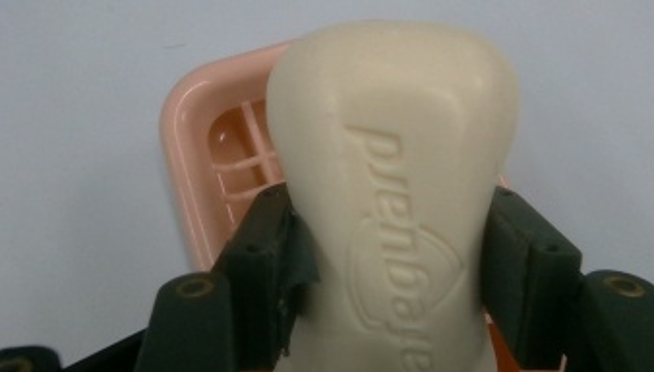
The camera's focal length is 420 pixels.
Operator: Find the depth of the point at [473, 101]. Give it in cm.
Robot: 7.7 centimeters.
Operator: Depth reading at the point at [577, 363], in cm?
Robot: 6.7 centimeters.
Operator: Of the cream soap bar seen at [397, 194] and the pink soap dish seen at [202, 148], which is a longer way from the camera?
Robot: The pink soap dish.
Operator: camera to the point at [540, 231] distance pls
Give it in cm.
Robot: 7.5 centimeters.
